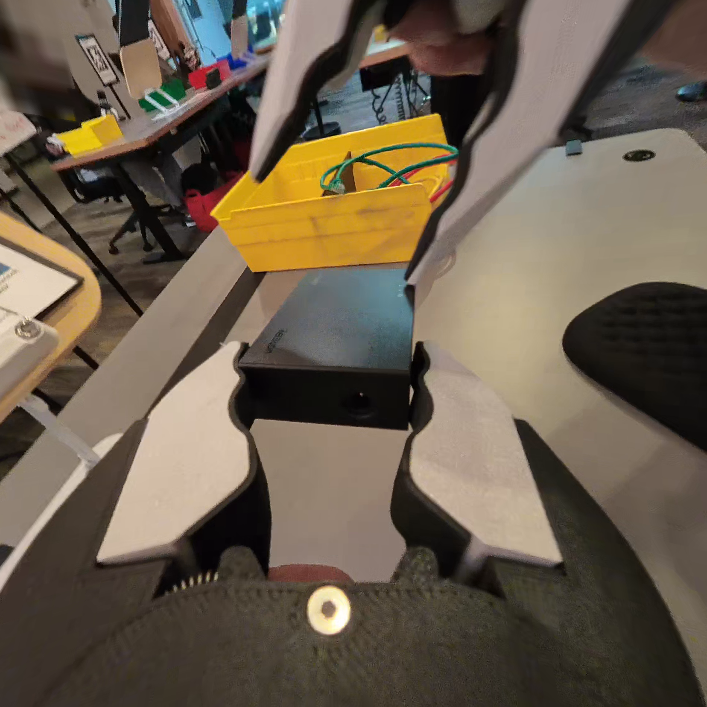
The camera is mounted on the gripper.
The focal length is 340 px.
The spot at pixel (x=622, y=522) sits 9 in from the camera.
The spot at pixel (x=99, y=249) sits 116 in from the camera.
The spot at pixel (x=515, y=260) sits 17 in from the camera.
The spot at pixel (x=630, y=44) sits 4 in from the camera.
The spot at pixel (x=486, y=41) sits 6 in from the camera.
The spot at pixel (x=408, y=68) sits 57 in from the camera.
